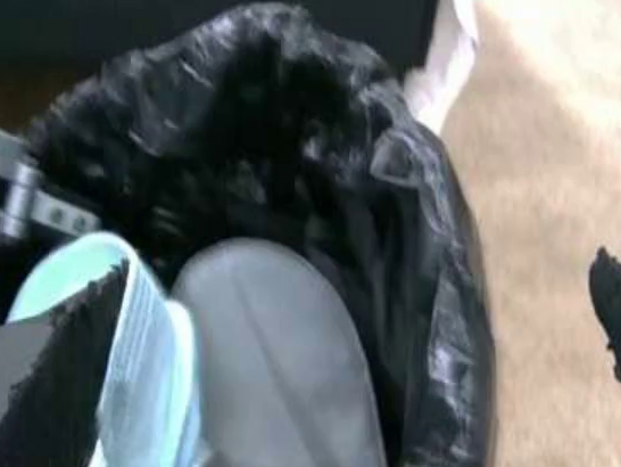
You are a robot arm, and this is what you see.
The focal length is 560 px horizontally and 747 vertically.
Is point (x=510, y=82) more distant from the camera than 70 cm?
yes
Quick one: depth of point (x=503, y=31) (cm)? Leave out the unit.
153.9
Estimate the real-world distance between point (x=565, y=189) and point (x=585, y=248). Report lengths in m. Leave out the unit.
0.146
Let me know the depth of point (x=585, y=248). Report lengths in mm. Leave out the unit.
955
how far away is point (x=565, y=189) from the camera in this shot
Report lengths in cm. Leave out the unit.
107.3
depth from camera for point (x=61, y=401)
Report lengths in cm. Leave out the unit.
9.4
